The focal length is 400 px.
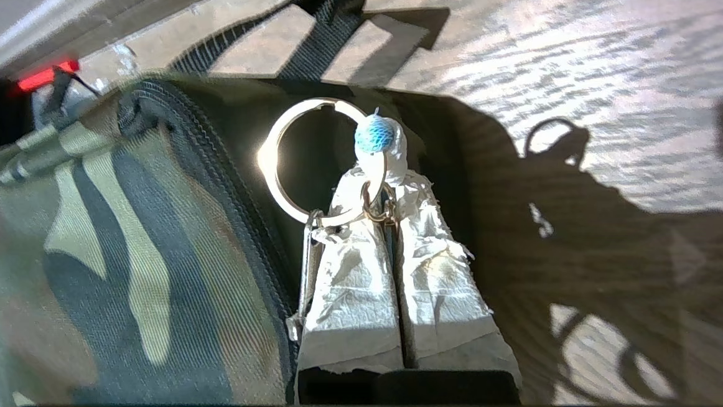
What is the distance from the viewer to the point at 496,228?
22.4 centimetres

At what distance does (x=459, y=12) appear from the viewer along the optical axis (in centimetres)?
22.3

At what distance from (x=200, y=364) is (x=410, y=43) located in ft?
0.665

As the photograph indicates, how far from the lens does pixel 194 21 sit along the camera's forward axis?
0.353 m

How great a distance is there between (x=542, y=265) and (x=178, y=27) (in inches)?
14.32

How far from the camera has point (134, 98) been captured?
0.124 meters

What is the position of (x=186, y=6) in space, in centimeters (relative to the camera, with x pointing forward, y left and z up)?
(35.0, 15.5, 17.5)

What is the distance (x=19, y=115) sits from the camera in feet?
1.963

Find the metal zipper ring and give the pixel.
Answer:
(271,162)

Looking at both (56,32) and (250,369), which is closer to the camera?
(250,369)

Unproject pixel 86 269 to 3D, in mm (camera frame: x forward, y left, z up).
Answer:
(161, 113, -27)

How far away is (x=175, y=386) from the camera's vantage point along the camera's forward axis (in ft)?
0.441

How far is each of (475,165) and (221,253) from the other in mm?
157

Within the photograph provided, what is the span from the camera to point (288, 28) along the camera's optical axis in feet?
0.942

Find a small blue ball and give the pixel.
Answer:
(374, 134)

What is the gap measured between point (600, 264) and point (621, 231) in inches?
0.75

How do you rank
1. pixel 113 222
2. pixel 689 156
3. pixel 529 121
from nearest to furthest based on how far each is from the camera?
pixel 113 222
pixel 689 156
pixel 529 121

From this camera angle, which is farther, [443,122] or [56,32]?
[56,32]

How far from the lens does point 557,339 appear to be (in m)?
0.214
